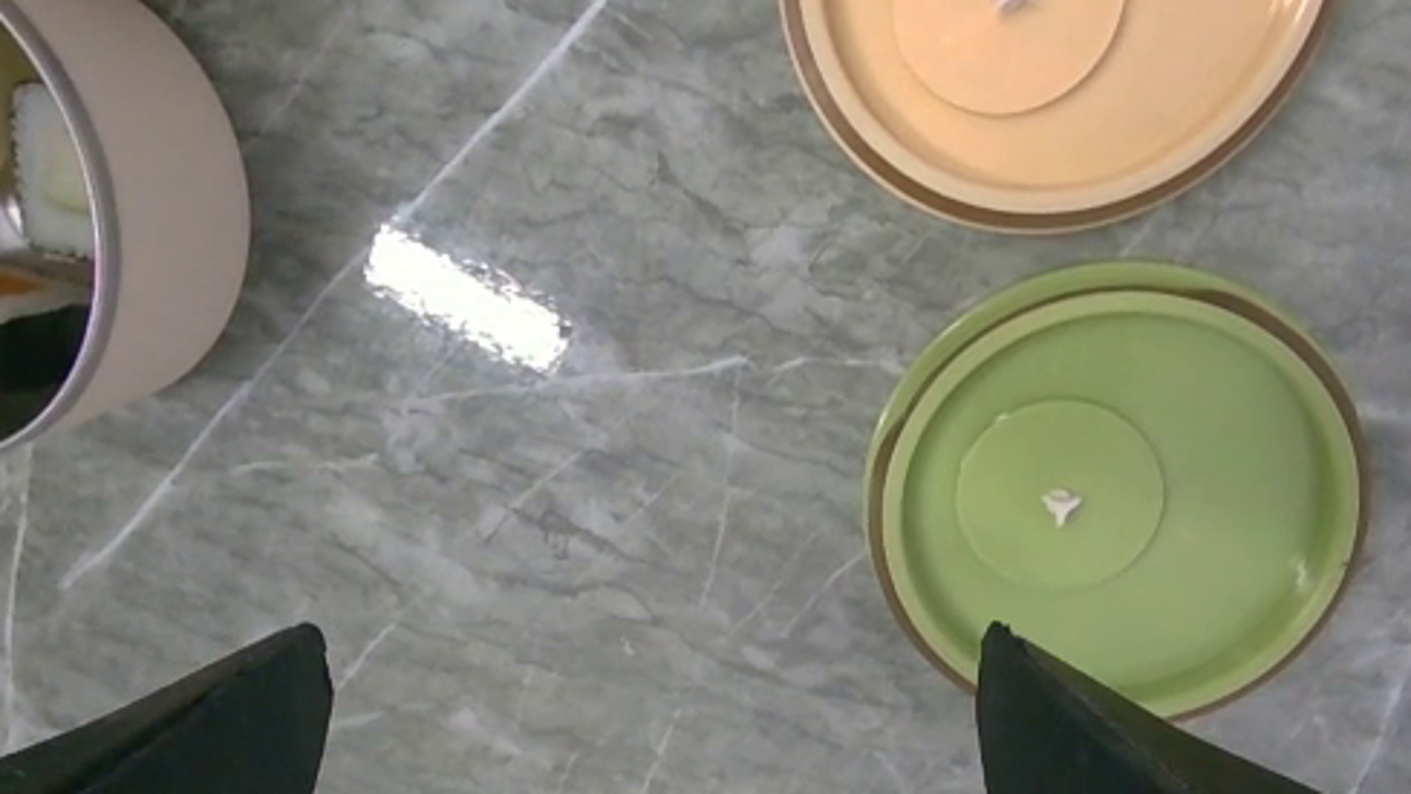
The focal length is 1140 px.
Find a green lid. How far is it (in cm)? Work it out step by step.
Location: (1115, 466)
Opposite edges: (874, 443), (1364, 521)
Apparent span = sqrt((1364 - 874)^2 + (521 - 443)^2) = 496 px
True span: about 11.0 cm
Depth = focal length * true span / apparent span = 1140 * 11.0 / 496 = 25.3 cm
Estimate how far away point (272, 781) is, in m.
0.131
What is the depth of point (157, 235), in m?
0.251
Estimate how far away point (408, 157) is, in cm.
28.3
